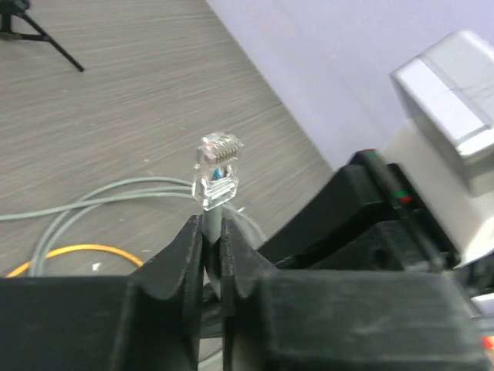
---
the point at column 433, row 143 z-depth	12.9 cm
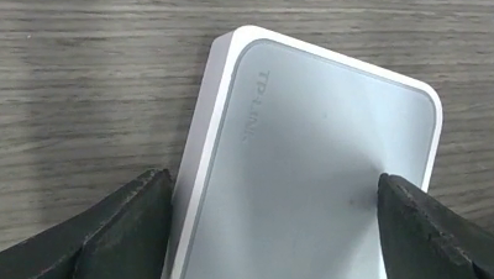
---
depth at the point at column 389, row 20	17.5 cm
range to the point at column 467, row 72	18.7 cm
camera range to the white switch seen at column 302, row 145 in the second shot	14.0 cm
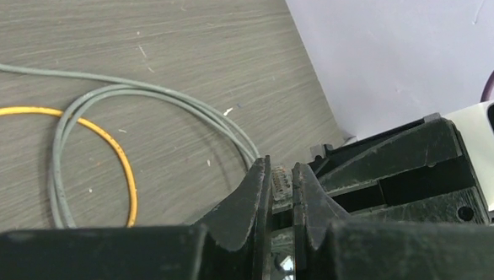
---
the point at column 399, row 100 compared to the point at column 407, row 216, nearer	The point at column 407, row 216
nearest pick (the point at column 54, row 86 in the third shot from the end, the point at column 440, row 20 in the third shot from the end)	The point at column 54, row 86 in the third shot from the end
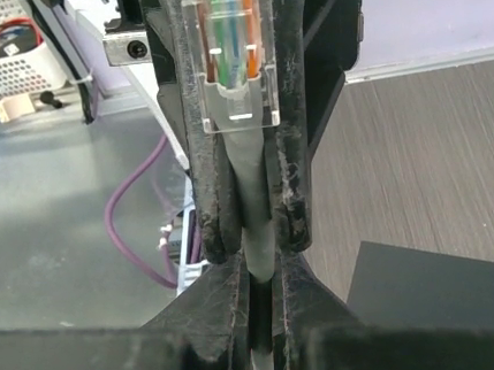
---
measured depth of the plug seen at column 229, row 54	7.8 cm
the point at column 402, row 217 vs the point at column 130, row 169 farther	The point at column 130, row 169
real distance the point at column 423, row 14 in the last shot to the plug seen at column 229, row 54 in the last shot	73.8 cm
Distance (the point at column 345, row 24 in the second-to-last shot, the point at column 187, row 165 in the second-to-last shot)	44.6 cm
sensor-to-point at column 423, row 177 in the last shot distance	59.3 cm
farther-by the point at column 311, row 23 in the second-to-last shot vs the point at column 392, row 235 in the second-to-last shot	72.5 cm
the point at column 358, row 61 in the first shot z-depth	64.9 cm
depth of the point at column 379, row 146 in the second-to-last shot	18.8 cm
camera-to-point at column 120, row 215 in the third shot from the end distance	10.9 cm
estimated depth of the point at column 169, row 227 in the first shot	45.3 cm
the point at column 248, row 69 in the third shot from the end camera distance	13.2 cm
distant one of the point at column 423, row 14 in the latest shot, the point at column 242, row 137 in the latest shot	The point at column 423, row 14 in the latest shot
